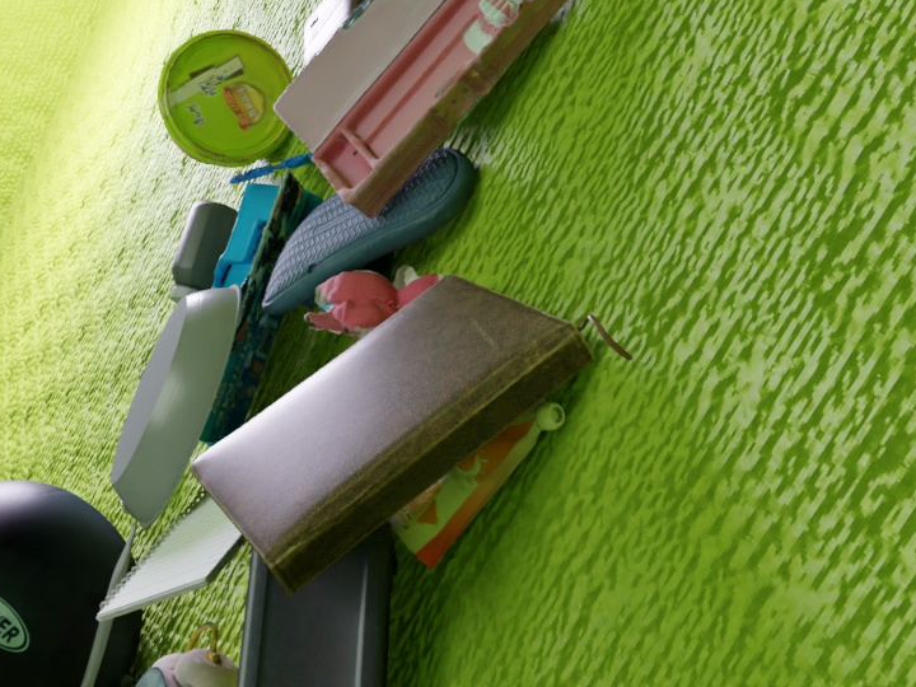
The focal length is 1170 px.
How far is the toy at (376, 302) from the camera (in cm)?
82.9
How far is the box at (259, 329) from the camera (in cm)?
103.8
